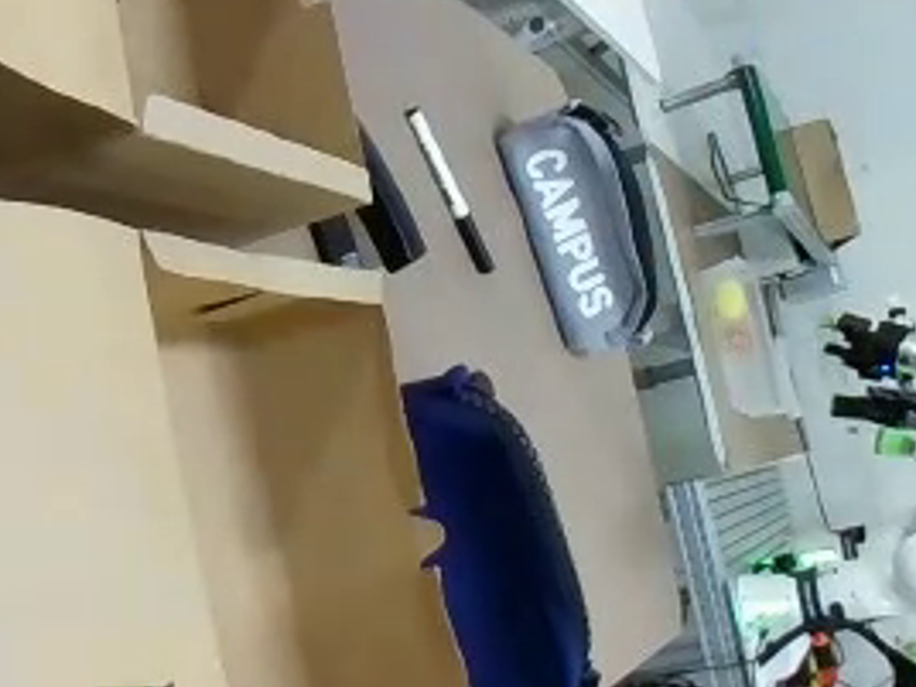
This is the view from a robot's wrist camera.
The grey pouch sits 105.9 centimetres from the camera.
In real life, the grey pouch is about 21.5 centimetres long.
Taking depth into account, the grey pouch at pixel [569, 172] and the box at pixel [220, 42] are 51.0 centimetres apart.
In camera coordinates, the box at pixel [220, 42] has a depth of 59.3 centimetres.
